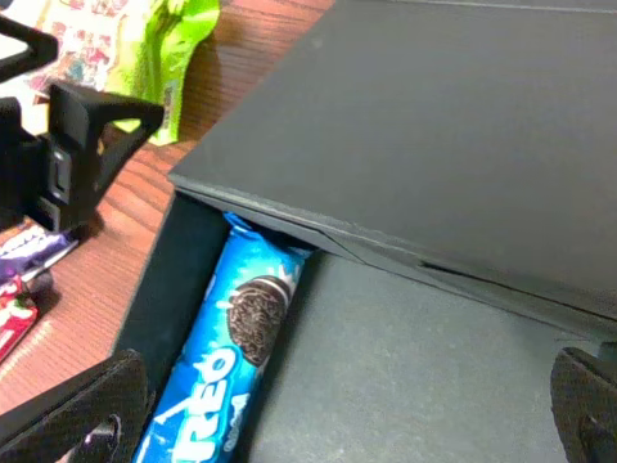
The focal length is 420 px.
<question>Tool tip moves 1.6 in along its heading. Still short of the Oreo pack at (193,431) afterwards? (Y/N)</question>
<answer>Y</answer>
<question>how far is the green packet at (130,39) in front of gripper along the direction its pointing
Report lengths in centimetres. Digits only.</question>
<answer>25.8</answer>
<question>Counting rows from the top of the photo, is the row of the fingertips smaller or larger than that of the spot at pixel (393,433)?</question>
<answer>smaller</answer>
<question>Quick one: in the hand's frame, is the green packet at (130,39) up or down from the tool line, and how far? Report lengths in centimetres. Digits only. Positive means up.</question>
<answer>7.2</answer>
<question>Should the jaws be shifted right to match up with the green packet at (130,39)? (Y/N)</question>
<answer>N</answer>
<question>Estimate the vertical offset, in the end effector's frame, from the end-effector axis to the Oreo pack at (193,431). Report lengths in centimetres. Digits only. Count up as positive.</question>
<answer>-9.9</answer>
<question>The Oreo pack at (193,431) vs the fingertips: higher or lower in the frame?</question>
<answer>lower</answer>
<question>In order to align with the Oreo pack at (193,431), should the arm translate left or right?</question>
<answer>left</answer>
